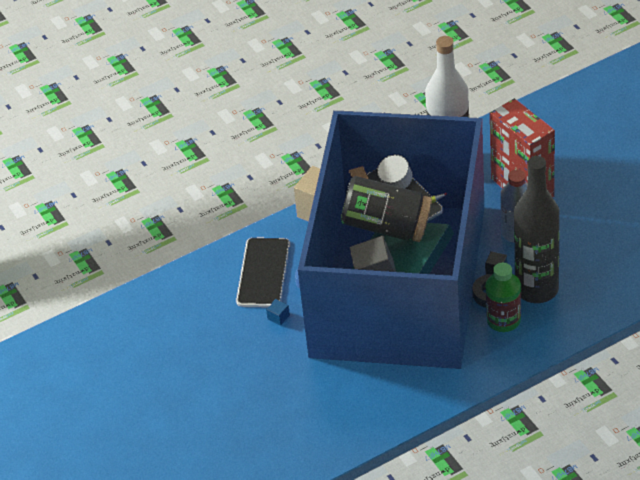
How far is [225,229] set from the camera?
497.4 cm

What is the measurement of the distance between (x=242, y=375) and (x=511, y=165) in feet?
2.040

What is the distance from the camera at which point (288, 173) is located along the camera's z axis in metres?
5.089

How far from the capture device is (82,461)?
3.430 m

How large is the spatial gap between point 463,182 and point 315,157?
143.9 centimetres

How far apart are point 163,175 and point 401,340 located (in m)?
1.752

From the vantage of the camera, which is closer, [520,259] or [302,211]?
[520,259]

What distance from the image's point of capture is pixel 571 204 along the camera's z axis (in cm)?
375.0

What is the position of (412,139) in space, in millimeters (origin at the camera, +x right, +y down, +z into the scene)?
(161, -175, 3653)

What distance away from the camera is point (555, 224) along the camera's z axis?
3.472m

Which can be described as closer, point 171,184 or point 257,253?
point 257,253

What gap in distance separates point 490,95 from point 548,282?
172.2 cm

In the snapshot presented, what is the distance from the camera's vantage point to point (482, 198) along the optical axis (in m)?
3.705

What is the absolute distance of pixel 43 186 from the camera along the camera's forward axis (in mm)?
5123

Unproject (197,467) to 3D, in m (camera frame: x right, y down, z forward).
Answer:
(-0.199, 0.370, 3.404)

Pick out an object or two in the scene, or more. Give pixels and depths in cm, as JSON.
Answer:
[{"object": "cap", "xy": [395, 172], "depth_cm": 360.2}]

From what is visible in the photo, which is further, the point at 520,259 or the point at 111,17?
the point at 111,17

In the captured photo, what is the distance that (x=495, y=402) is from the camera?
3.473 metres
